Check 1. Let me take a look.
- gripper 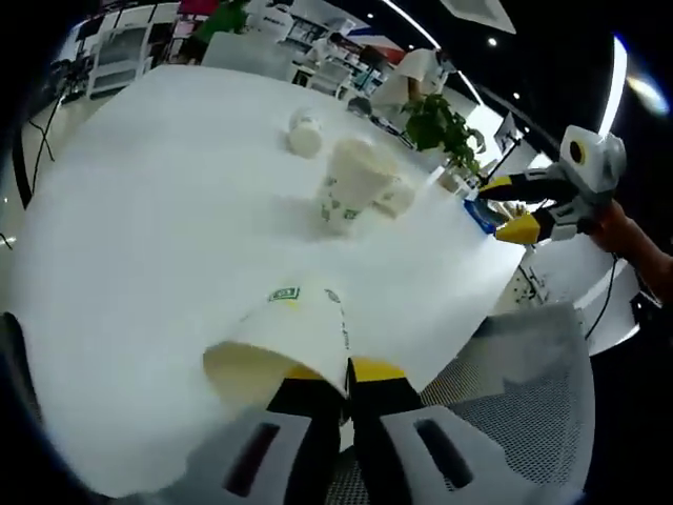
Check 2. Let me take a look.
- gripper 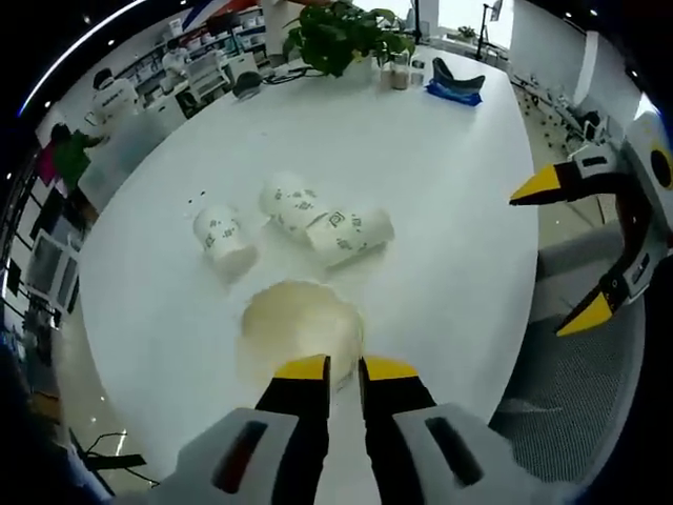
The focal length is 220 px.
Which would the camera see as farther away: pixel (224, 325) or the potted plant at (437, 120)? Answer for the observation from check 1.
potted plant at (437, 120)
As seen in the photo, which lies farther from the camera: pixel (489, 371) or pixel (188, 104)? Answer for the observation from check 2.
pixel (188, 104)
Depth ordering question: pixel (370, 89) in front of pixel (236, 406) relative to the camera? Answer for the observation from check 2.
Nope
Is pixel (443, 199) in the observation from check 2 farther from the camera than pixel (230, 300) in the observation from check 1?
Yep
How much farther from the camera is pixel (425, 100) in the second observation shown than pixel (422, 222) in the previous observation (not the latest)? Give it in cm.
6.8
